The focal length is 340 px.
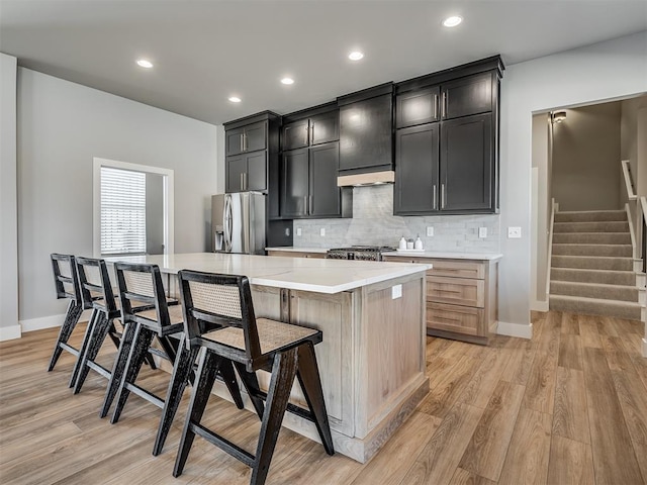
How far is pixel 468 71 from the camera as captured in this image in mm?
3561

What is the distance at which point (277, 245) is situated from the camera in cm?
533

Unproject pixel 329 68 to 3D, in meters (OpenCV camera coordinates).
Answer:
(0.06, -1.87, 3.69)

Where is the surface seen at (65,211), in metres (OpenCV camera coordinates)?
(-3.00, -0.36, 4.00)

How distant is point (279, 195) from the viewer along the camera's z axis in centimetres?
532

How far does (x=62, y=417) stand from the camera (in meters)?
2.03

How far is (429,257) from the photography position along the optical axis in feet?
11.5

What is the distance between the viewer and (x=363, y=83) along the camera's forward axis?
4.08 meters

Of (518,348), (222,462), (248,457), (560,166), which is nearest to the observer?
(248,457)

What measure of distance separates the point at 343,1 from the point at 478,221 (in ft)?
8.39

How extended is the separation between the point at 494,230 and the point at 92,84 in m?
4.93

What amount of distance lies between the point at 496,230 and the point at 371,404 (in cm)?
273

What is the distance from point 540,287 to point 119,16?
5621 mm

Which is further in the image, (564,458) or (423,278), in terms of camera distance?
(423,278)

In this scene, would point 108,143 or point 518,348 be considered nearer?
point 518,348

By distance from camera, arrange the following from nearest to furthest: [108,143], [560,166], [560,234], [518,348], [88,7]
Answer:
[88,7] < [518,348] < [108,143] < [560,234] < [560,166]

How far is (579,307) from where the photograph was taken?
15.1ft

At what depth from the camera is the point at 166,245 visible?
5066mm

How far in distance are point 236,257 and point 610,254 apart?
18.2 ft

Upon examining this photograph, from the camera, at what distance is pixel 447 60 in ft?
11.4

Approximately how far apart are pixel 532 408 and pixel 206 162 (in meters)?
5.26

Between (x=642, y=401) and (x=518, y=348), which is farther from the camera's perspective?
(x=518, y=348)

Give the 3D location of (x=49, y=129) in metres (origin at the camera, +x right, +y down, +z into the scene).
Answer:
(-3.08, -1.26, 3.86)
